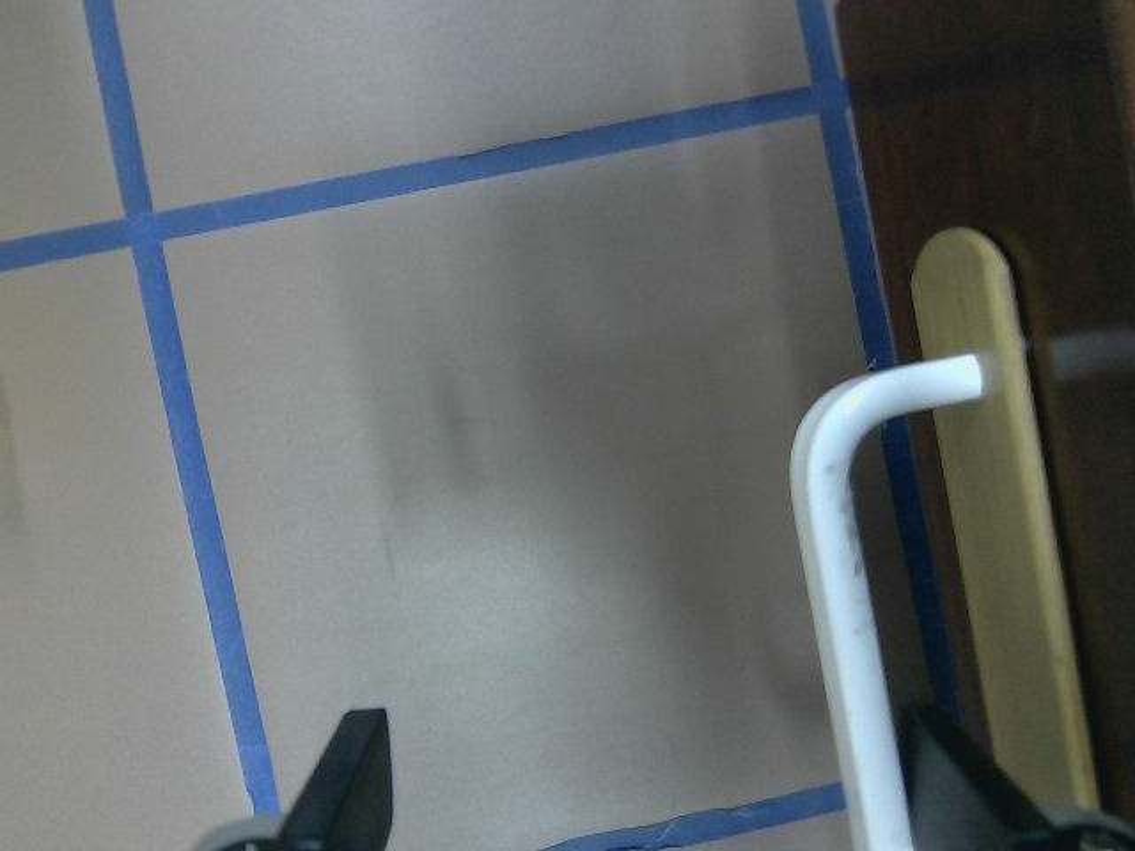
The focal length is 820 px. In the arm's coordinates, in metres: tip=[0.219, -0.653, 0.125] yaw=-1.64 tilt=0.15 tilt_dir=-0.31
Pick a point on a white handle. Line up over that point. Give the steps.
White handle: at (829, 435)
Where the gripper would land: (598, 605)
Error right in the picture ≈ 0.043 m
Error up in the picture ≈ 0.056 m
Picture right, in the arm's axes = (cos(yaw), sin(yaw)) = (cos(-1.64), sin(-1.64)) = (-0.069, -0.998)
Picture up, in the arm's axes = (-sin(yaw), cos(yaw)) = (0.998, -0.069)
Move = error right * picture right + error up * picture up = 0.043 * (-0.069, -0.998) + 0.056 * (0.998, -0.069) = (0.053, -0.047) m
New position = tip + move = (0.219, -0.653) + (0.053, -0.047) = (0.272, -0.700) m
Distance to move = sqrt(0.053^2 + (-0.047)^2) = 0.071 m
Lined up before moving (within 0.02 m)? 0.071 >= 0.02, so no
